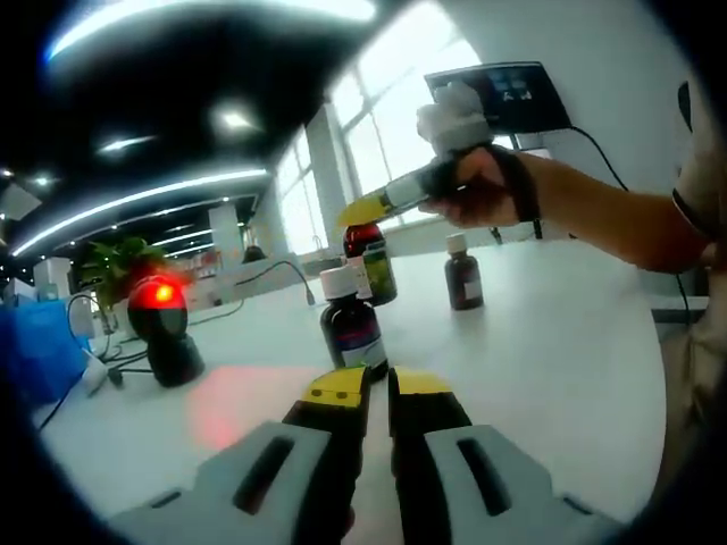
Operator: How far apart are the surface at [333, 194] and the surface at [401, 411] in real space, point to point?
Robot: ~2.620 m
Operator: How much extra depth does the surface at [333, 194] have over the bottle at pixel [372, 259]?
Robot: ~2.263 m
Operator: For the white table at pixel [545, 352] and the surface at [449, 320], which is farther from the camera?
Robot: the surface at [449, 320]
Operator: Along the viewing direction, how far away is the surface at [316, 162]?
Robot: ~2.617 m
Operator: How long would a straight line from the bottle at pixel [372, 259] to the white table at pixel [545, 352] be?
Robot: ~0.193 m
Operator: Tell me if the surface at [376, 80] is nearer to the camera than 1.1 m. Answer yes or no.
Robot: no
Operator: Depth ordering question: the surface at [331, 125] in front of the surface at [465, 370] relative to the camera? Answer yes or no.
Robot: no
